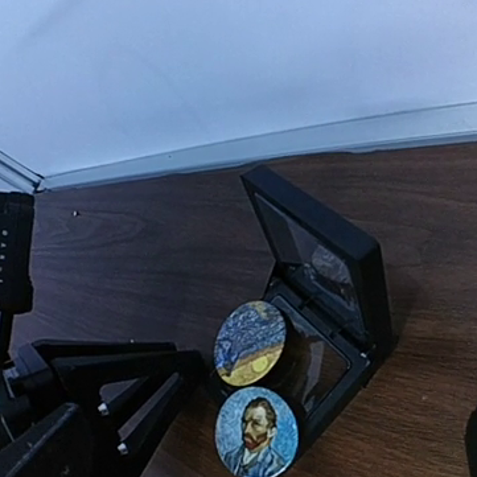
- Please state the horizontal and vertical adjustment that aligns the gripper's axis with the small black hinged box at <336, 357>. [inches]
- Right: 1.0 in; down: 2.1 in
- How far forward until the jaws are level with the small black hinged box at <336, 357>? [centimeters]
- About 7.9 cm
